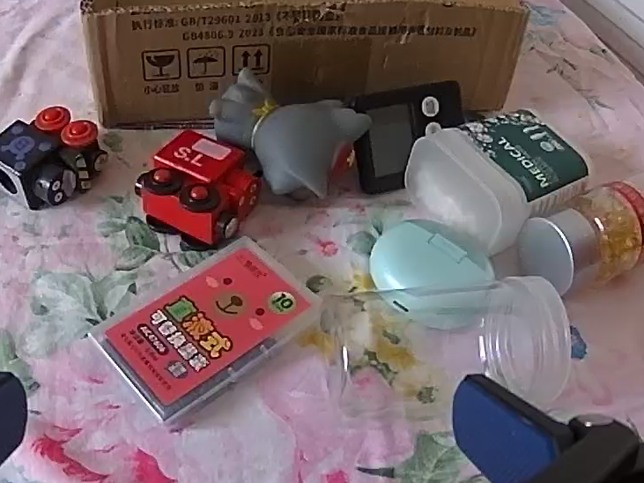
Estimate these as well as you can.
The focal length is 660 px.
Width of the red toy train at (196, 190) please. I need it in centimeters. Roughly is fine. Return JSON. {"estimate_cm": 5}
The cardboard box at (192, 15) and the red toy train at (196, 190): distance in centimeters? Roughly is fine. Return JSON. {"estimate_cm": 10}
